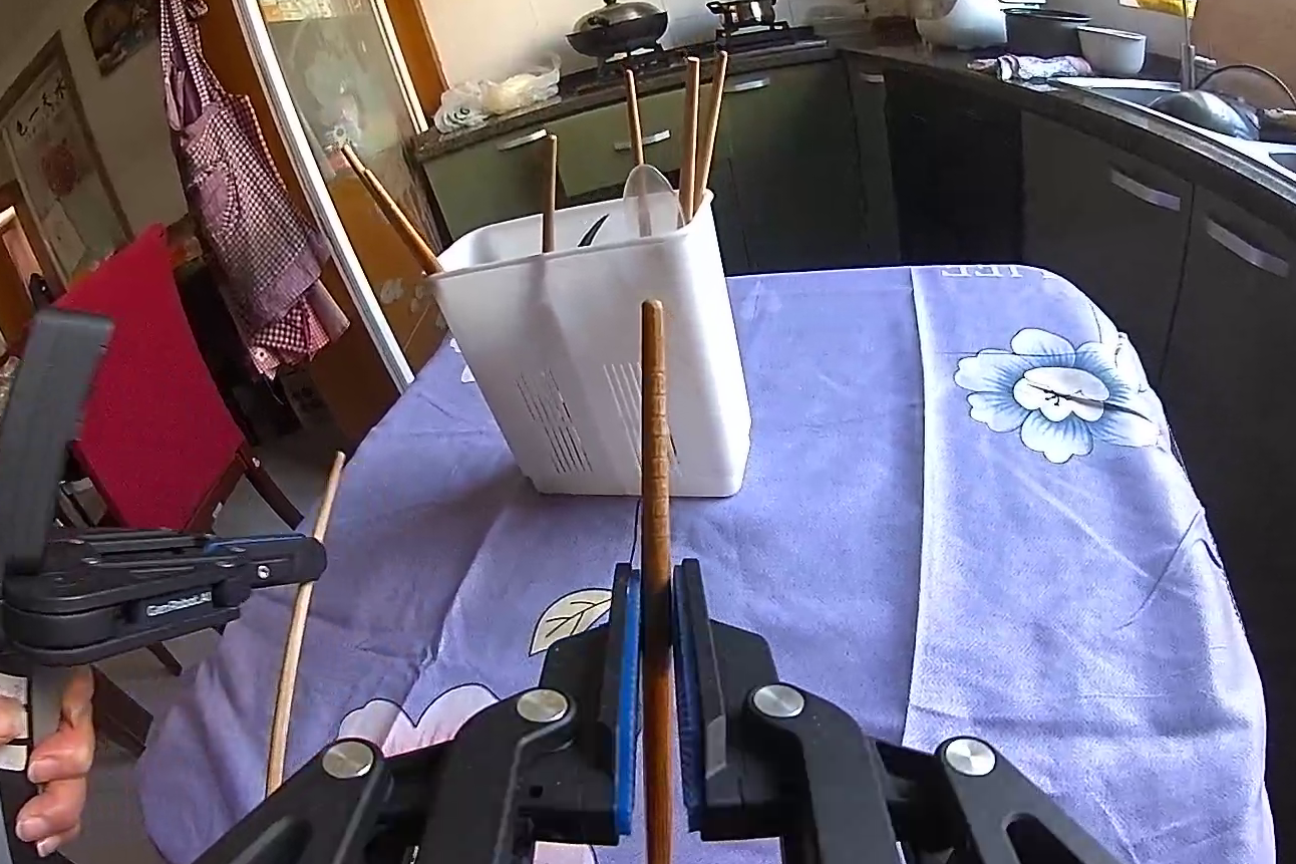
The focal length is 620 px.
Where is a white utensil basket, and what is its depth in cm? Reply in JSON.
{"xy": [548, 328], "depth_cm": 28.7}
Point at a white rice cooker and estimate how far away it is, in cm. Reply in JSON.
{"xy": [954, 16], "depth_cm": 102.3}
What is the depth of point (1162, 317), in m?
0.578
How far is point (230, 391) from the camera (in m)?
2.164
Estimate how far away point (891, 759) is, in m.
0.072
